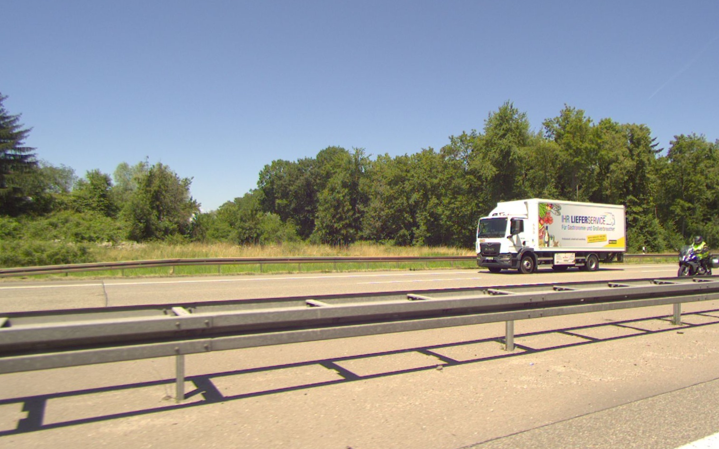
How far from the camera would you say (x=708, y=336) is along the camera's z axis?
21.8ft

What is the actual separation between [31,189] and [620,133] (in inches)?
3084

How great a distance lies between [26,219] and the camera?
47.5 meters

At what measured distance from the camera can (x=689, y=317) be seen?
8.08m

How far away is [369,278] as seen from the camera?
16.4 metres

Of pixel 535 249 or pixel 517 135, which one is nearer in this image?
pixel 535 249

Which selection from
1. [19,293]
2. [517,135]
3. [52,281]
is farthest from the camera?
[517,135]

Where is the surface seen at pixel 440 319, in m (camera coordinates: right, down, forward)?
(0.89, 1.00, 5.09)

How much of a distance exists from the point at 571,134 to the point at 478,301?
6076 centimetres

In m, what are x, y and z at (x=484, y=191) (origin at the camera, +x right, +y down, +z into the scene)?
(15.82, -3.97, 58.60)

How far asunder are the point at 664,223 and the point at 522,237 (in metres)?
61.5

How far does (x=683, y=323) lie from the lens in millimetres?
7617

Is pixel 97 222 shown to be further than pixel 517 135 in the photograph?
No

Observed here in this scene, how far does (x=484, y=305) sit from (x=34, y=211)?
6170 cm

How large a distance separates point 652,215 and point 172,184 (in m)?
68.8

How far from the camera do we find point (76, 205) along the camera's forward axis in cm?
5457

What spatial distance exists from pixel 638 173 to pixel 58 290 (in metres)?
75.0

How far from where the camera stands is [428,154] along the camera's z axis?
6666 cm

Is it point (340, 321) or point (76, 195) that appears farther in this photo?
point (76, 195)

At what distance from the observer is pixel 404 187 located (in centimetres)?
7381

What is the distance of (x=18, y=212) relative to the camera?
4797 cm

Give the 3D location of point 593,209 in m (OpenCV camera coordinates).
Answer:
(12.94, -0.78, 25.50)

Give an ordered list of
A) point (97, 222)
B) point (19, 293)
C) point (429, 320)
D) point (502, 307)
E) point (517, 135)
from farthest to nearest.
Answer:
point (517, 135), point (97, 222), point (19, 293), point (502, 307), point (429, 320)
